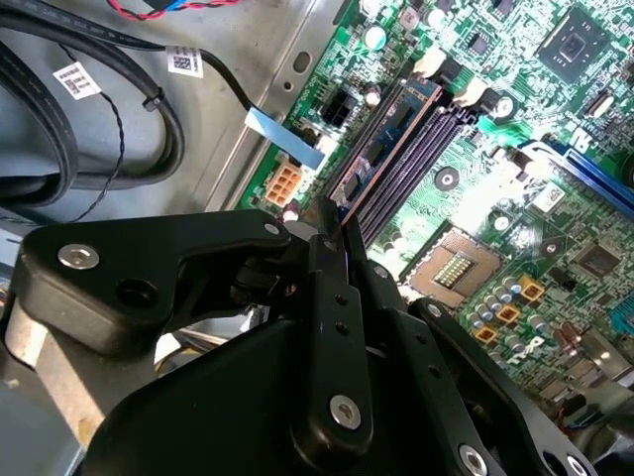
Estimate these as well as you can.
Is the point at (268,187) less than 8 cm from the camera? Yes or no? Answer: No.
Is the point at (614,171) less than 40 cm from the camera? Yes or no? Answer: Yes.
Is the point at (341,50) less than 40 cm from the camera? Yes or no? Answer: Yes.
Is the point at (538,321) less than 45 cm from the camera? Yes or no? Answer: Yes.
